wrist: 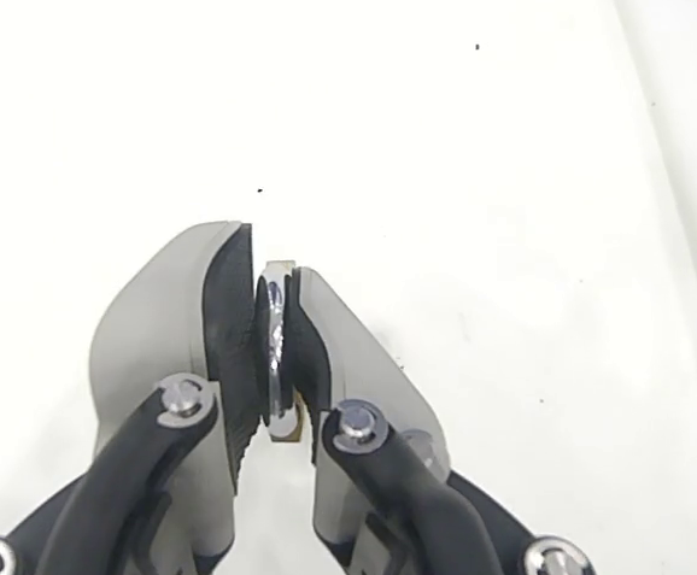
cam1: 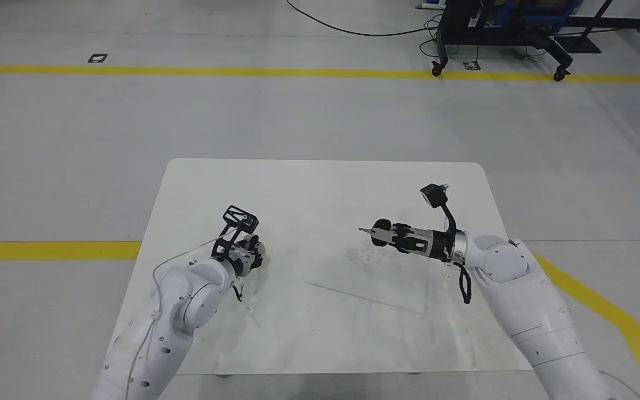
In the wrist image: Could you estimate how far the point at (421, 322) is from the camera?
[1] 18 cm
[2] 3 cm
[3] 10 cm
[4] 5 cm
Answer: 1
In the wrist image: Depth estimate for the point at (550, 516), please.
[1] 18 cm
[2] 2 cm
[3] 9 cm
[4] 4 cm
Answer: 1
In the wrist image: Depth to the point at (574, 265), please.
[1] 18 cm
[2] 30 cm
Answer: 1
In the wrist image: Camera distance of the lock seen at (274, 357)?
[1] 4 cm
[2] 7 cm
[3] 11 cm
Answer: 3
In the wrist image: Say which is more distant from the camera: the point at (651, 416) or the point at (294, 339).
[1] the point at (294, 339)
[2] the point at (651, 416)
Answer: 2
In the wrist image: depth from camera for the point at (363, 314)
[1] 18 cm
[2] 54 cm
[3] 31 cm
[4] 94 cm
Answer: 1
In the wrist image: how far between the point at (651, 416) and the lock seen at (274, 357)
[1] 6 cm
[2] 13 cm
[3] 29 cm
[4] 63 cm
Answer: 2
